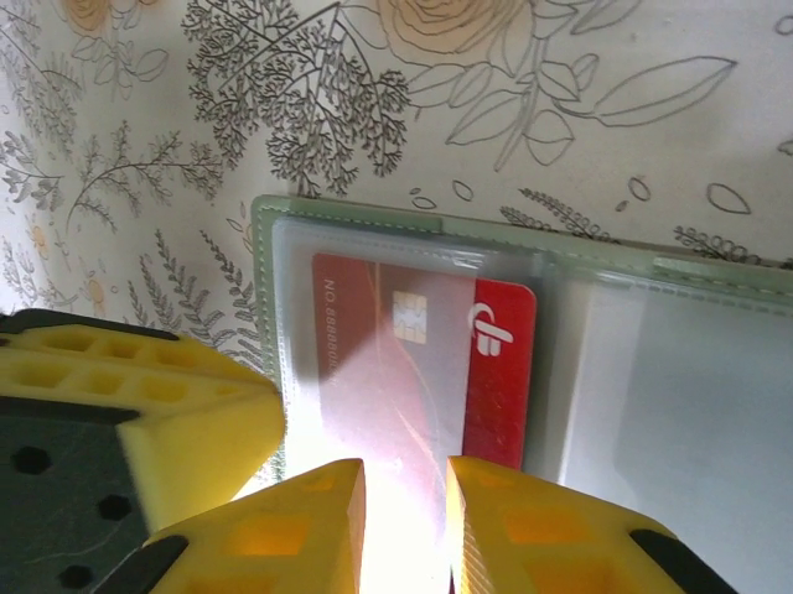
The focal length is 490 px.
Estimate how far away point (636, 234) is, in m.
0.086
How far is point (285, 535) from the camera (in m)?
0.071
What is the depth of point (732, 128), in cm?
7.4
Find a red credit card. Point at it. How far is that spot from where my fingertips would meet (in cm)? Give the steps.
Where the fingertips would meet: pixel (406, 480), depth: about 9.3 cm
Red credit card: pixel (502, 373), depth: about 9.6 cm
Ahead = object depth - fingertip depth = 9.6 - 9.3 = 0.3 cm
Right of the fingertips: about 1.9 cm
Down from the fingertips: about -2.0 cm
Distance = sqrt(ahead^2 + right^2 + down^2) = sqrt(0.3^2 + 1.9^2 + (-2.0)^2) = 2.8 cm
